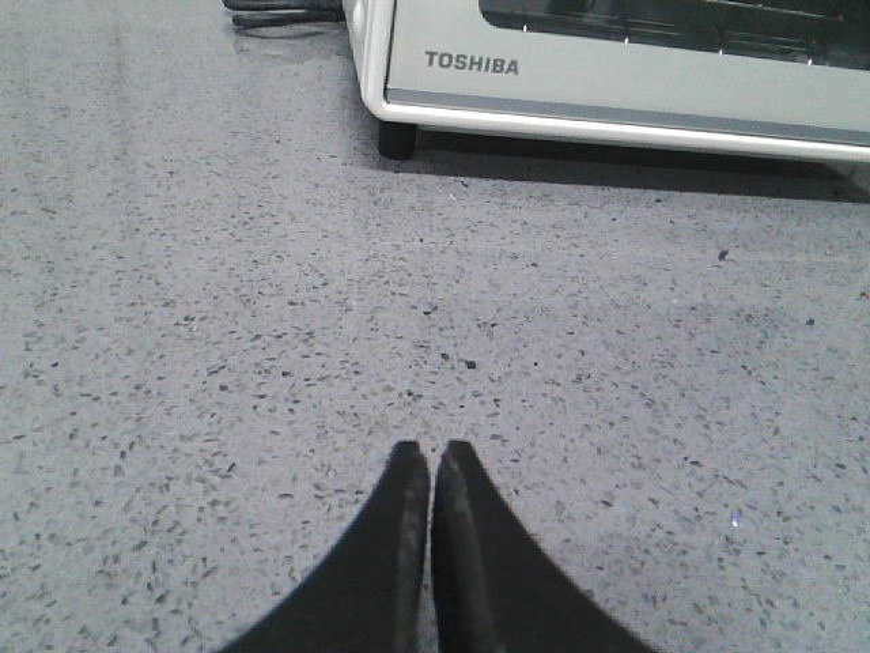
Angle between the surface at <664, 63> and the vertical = 1°
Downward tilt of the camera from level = 38°
